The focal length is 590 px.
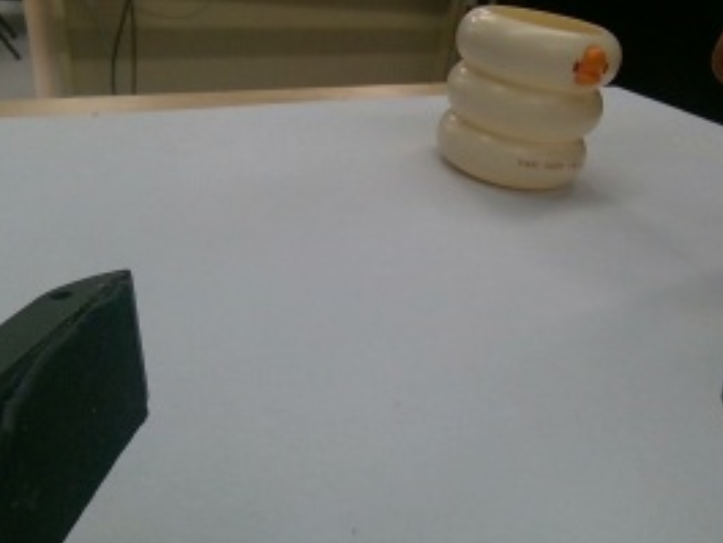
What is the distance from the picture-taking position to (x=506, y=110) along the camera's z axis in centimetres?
36.3

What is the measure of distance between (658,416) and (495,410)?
0.065 m

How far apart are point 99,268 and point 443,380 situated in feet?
0.498

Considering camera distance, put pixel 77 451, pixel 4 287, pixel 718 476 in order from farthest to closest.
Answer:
pixel 4 287
pixel 718 476
pixel 77 451

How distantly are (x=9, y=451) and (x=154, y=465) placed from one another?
12.1cm

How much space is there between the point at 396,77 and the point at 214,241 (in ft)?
5.737

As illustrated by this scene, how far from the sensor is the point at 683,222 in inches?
15.10

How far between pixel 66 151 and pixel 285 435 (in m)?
0.250

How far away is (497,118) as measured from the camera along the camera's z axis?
36.7 centimetres

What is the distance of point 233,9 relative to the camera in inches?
62.23

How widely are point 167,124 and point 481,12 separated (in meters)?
0.219

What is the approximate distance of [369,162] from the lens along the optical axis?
0.398 m

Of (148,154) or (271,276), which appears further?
(148,154)

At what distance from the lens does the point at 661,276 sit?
0.316 metres

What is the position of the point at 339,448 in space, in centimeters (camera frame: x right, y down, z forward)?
(-0.7, 5.6, 18.7)

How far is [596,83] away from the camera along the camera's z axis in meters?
0.349

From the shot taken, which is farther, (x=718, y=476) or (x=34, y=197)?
(x=34, y=197)

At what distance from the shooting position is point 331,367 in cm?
21.9

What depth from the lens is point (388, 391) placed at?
21.2 centimetres

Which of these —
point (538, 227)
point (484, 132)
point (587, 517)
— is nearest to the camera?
point (587, 517)

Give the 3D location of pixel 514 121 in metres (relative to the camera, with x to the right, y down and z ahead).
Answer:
(0.094, -0.092, 0.363)

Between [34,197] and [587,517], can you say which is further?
[34,197]

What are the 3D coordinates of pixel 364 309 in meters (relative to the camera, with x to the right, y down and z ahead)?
(0.001, 0.016, 0.253)
